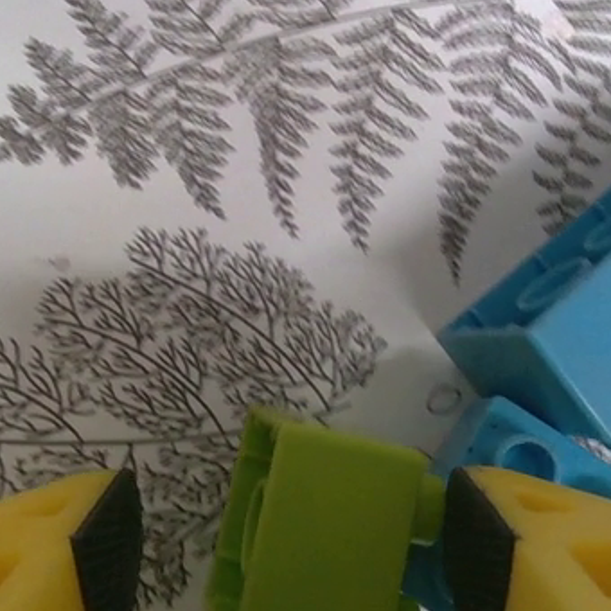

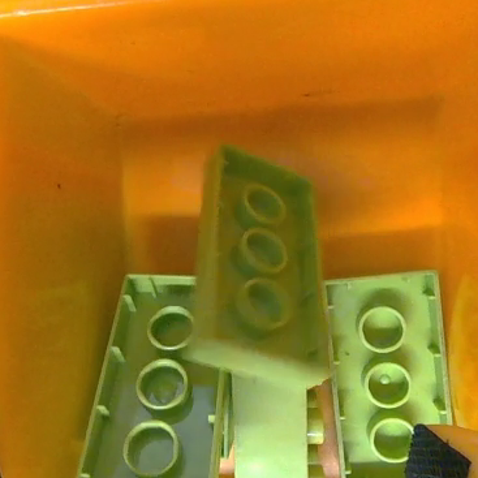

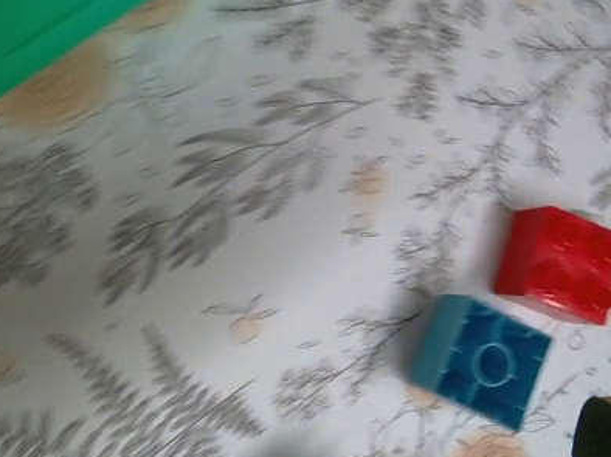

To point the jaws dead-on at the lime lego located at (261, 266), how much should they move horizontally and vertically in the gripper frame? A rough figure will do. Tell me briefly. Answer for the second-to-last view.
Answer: 1 centimeter to the right and 2 centimeters up, roughly.
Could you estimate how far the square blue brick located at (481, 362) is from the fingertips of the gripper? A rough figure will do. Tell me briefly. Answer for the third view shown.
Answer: About 11 centimeters straight-line.
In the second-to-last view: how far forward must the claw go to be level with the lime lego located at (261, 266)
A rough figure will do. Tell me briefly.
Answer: Looks like 3 centimeters.
